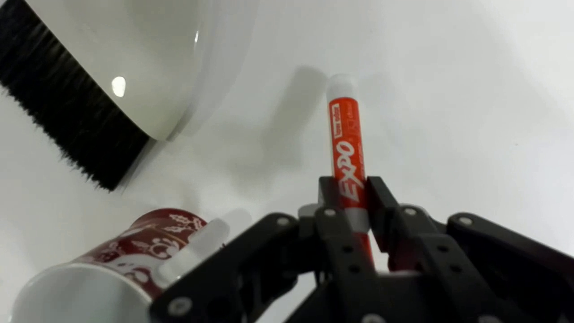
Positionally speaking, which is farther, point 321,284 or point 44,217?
point 44,217

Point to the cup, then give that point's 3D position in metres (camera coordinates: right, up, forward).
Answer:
(148, 247), at (-0.081, -0.048, 0.188)

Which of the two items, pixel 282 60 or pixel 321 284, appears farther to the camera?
pixel 282 60

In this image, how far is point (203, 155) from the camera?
0.768 ft

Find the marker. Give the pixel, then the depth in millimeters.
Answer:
(346, 148), 172 millimeters

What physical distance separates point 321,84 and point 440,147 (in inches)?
3.44

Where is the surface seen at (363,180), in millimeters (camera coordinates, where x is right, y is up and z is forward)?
(38, -9, 168)

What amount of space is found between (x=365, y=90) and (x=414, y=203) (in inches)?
3.27

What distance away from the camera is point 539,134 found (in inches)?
8.10

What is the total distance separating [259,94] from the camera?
0.221 m

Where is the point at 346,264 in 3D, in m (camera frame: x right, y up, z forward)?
(0.016, -0.028, 0.091)

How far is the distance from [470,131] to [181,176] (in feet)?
0.651

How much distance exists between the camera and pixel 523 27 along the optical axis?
196 mm

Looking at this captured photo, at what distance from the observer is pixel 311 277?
0.792 ft

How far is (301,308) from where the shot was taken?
8.5 cm

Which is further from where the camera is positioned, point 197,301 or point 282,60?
point 282,60

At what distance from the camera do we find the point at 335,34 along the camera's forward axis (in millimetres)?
209

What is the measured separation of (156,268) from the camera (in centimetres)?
16.7

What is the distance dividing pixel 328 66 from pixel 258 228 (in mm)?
134
